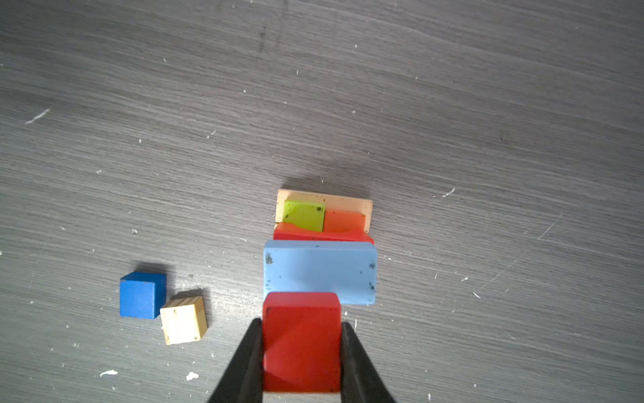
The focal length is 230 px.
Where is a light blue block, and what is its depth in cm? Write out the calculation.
Position in the image: (305, 266)
Edge pixels: (264, 269), (376, 273)
Size in the image = sqrt((376 - 264)**2 + (273 - 269)**2) = 112 px
Physical size ~ 6.0 cm
Depth = focal length * physical size / size in the image = 230 * 6.0 / 112 = 12.3 cm
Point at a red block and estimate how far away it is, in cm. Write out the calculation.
Position in the image: (300, 321)
Edge pixels: (263, 342), (340, 342)
Size in the image = 340 - 263 = 77 px
Physical size ~ 2.7 cm
Depth = focal length * physical size / size in the image = 230 * 2.7 / 77 = 8.1 cm
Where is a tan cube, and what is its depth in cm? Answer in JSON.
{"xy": [182, 312], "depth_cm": 18.7}
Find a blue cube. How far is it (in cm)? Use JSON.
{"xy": [142, 286], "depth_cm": 18.4}
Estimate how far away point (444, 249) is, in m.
0.193
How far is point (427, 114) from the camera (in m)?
0.182
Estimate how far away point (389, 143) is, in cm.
18.4
